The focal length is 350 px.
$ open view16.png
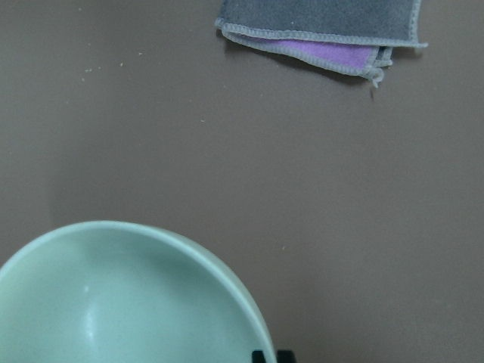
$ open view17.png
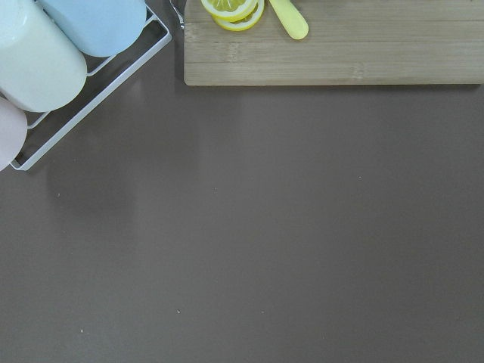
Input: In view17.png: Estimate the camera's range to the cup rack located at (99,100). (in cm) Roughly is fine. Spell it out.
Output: forty centimetres
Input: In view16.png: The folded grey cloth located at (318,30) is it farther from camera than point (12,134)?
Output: nope
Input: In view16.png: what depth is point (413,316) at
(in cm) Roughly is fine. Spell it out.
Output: twenty-three centimetres
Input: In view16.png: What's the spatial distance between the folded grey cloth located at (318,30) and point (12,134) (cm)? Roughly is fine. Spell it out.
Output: twenty-five centimetres
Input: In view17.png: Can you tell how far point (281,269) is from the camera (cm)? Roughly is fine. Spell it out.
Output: thirty-nine centimetres
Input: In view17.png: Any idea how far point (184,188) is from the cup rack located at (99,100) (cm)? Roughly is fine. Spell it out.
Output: fourteen centimetres
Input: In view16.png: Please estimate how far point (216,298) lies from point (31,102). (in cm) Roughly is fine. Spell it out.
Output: twenty-two centimetres
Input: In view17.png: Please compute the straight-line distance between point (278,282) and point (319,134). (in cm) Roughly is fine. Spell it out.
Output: seventeen centimetres
